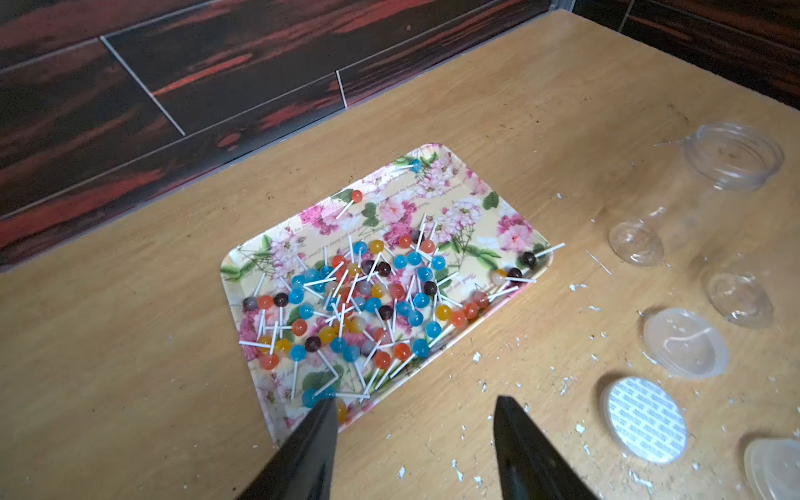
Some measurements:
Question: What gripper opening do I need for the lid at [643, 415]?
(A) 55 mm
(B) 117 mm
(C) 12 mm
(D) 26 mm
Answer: A

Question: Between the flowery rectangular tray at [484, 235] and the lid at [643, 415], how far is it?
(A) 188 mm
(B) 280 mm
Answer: A

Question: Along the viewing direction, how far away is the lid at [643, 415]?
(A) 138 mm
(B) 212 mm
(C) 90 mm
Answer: B

